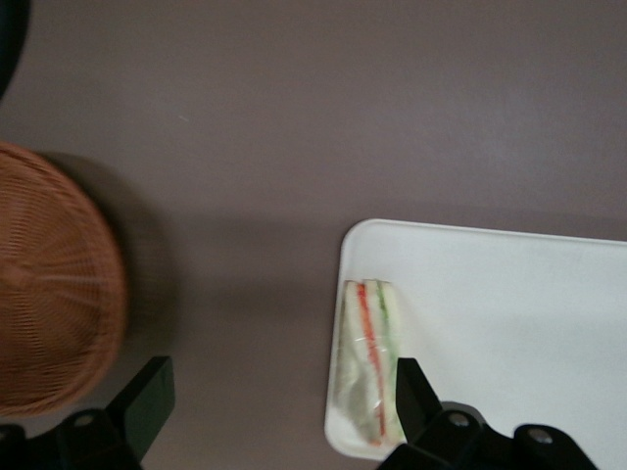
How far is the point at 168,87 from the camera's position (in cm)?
38.6

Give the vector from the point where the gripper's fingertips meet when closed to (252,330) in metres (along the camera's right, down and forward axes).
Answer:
(-0.059, 0.048, 0.257)

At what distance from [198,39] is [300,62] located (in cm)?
10.5

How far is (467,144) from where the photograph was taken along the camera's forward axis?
36.5 centimetres

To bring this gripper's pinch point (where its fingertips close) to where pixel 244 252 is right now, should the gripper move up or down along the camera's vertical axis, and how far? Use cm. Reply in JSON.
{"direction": "up", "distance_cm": 4.0}

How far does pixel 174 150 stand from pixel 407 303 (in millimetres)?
289

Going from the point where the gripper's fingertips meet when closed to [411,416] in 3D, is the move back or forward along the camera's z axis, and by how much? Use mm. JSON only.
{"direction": "back", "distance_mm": 41}

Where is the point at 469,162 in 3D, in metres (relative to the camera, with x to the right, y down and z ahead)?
(0.149, -0.076, 0.367)

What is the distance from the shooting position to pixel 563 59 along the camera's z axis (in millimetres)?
344

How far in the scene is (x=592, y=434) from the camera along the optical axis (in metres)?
0.396

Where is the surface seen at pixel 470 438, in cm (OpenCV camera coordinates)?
(3.9, 5.0, 9.6)

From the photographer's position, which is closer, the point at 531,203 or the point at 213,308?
the point at 531,203

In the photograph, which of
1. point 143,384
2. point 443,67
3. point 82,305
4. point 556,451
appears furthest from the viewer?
point 82,305

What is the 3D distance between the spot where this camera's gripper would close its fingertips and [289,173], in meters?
0.255

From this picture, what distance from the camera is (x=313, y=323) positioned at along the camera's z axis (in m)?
0.412

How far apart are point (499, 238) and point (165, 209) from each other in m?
0.346

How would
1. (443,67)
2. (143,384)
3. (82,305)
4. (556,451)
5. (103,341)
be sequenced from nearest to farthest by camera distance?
(556,451), (143,384), (443,67), (103,341), (82,305)

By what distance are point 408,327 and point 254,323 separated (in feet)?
0.544

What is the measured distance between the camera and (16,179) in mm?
403

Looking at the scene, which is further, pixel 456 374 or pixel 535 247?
pixel 456 374

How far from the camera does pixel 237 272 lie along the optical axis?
1.349 ft

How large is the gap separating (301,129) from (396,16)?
0.448 ft

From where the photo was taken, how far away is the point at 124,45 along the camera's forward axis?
15.10 inches

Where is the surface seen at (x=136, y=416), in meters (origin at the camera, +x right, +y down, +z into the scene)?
(-0.056, 0.055, 0.117)

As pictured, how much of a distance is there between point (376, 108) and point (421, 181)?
3.31 inches

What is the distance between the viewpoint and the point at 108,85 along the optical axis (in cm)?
39.2

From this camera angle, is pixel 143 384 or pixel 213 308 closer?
pixel 143 384
